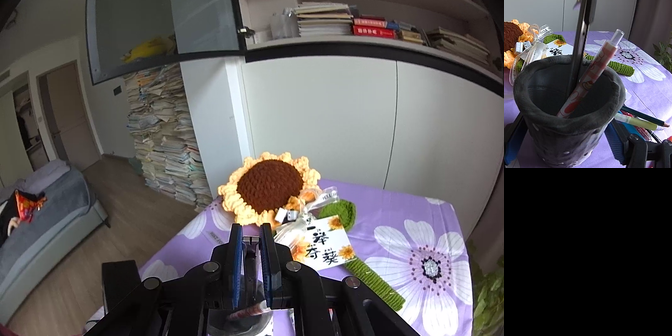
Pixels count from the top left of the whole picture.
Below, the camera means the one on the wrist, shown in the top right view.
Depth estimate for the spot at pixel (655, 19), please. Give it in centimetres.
The depth is 69.2 cm.
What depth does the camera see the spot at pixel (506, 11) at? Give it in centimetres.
The spot at pixel (506, 11) sits about 41.0 cm away.
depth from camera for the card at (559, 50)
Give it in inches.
I'd estimate 9.6 in.
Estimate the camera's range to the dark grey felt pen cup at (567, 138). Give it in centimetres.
Estimated at 5.9 cm.
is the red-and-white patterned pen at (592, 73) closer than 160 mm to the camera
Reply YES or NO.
YES
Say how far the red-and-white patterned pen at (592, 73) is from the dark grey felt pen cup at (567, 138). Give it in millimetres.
Close to 47 mm.
